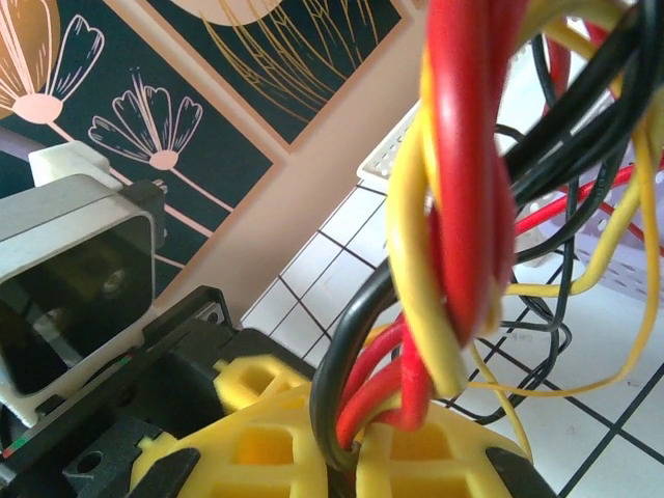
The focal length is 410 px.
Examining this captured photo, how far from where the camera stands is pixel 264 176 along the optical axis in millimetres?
708

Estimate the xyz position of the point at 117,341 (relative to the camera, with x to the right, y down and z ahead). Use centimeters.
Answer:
(-7.1, 2.9, 13.5)

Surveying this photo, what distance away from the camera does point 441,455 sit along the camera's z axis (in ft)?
0.229

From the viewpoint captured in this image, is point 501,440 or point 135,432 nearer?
point 501,440

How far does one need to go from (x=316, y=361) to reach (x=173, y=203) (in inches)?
14.30

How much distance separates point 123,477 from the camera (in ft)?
0.350

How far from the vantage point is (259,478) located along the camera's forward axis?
0.058m

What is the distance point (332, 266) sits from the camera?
58.8 cm

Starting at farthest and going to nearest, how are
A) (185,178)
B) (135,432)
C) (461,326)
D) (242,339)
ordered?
(185,178) > (242,339) > (135,432) > (461,326)

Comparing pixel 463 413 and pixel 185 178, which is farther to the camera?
pixel 185 178

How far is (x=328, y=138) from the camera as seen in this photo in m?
0.734

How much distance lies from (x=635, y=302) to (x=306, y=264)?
44.0 cm

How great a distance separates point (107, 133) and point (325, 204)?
0.369 metres

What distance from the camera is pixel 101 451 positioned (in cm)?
11.4

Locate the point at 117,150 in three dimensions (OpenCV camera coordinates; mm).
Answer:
(-320, -153, 608)

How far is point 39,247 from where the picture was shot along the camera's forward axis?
0.089 meters

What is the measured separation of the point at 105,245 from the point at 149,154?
0.591 metres
